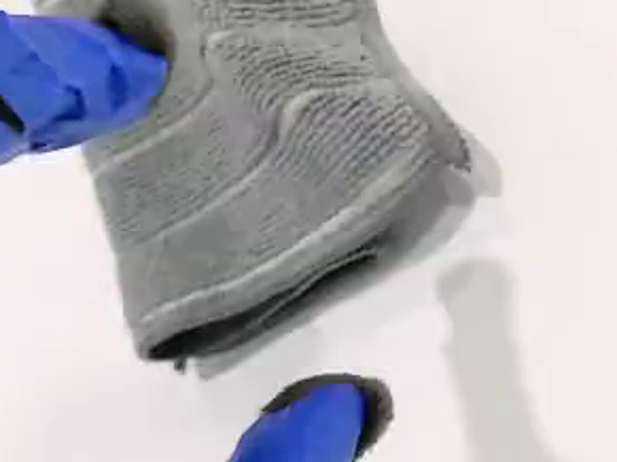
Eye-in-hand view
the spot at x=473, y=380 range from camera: 0.18 metres
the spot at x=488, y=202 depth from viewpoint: 0.19 metres
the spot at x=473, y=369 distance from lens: 0.18 metres
